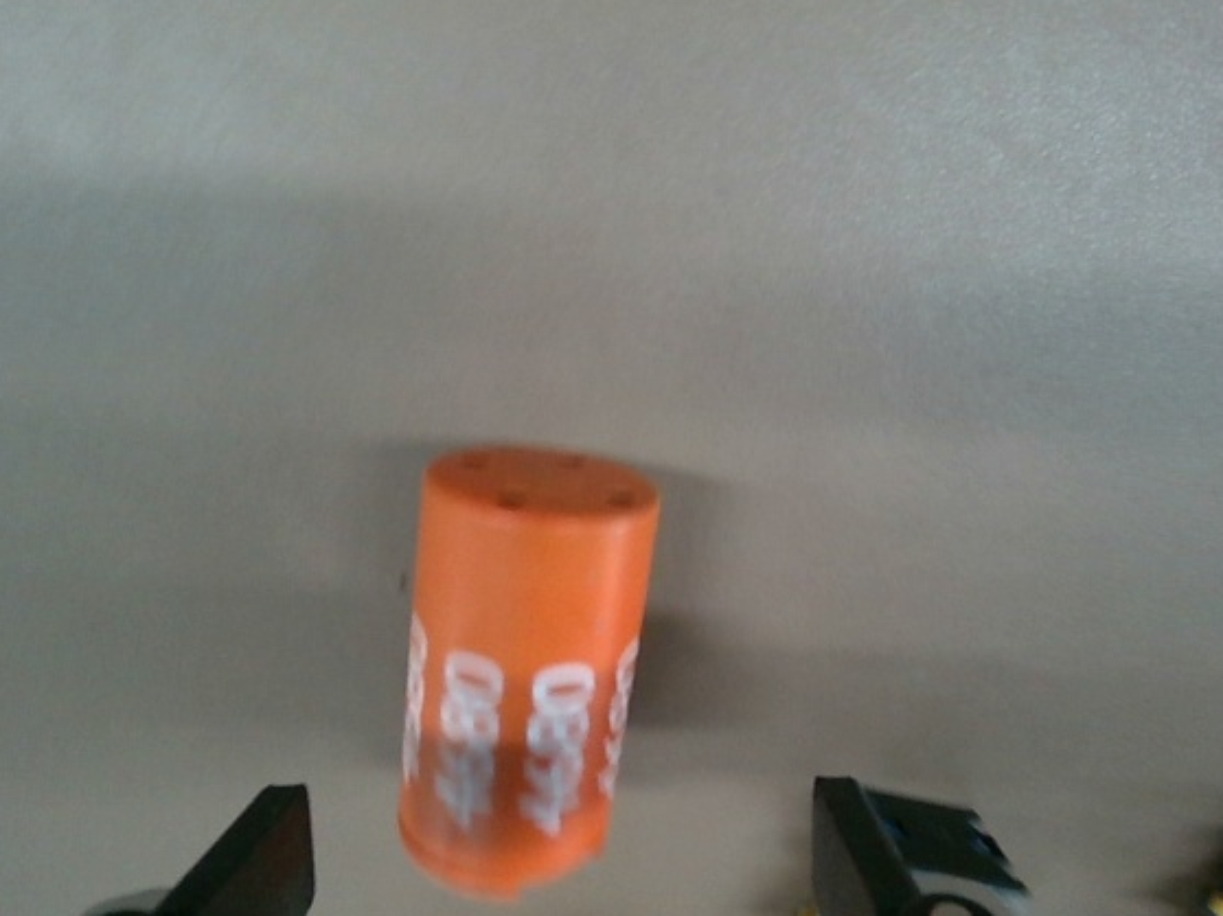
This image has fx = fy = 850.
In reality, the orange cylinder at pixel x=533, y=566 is 4.3 cm wide.
